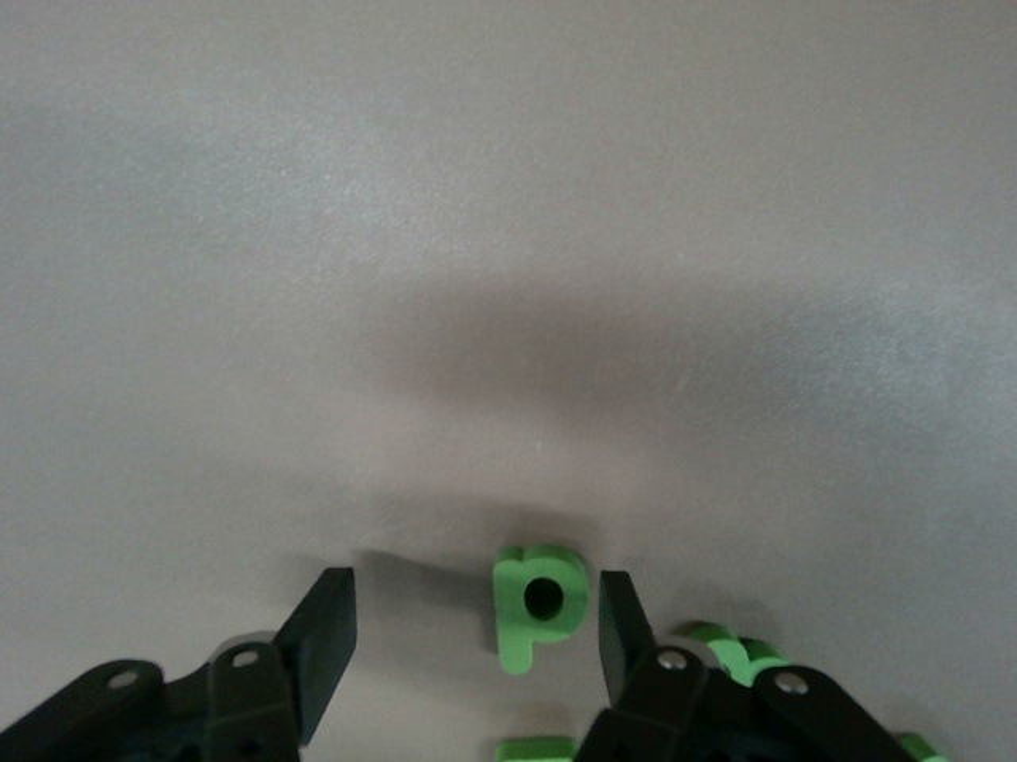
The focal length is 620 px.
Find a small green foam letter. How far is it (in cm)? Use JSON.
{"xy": [542, 586], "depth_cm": 16.2}
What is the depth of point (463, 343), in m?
0.153
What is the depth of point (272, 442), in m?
0.158
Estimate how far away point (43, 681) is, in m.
0.171
